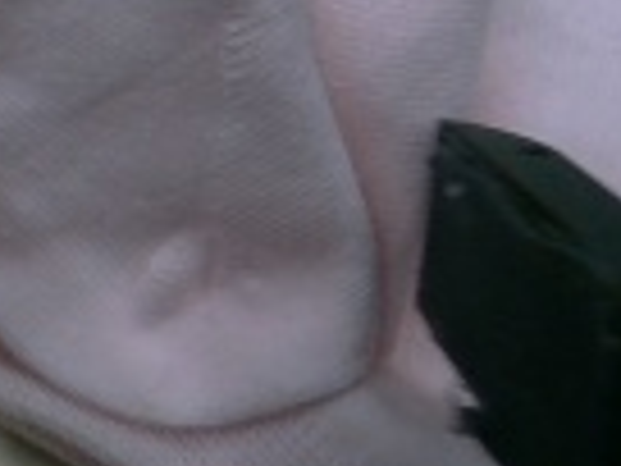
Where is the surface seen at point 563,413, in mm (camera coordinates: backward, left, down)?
(-74, -16, 12)

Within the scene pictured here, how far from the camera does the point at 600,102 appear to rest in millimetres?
114

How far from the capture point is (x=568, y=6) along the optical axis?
0.12m

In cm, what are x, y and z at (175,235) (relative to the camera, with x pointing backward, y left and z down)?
(-9.9, 1.3, 0.0)

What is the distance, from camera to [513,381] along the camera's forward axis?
0.08m

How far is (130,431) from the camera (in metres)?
0.12

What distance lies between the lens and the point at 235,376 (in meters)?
0.10

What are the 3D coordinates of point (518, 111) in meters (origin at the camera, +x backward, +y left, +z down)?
(-0.113, -0.022, -0.013)

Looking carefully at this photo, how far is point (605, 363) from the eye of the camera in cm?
7.0

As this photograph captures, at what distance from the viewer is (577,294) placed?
73 millimetres

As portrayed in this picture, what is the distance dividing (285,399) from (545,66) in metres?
0.05

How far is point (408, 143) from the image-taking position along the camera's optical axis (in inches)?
3.91

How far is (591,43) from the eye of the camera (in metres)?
0.12
